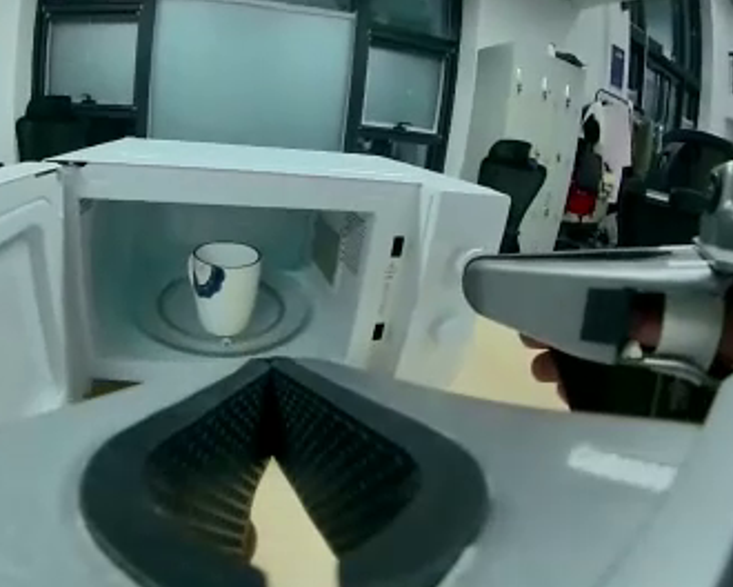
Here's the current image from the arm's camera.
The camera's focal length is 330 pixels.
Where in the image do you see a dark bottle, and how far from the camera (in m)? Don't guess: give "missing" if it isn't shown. missing
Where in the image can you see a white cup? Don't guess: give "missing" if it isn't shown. 223,290
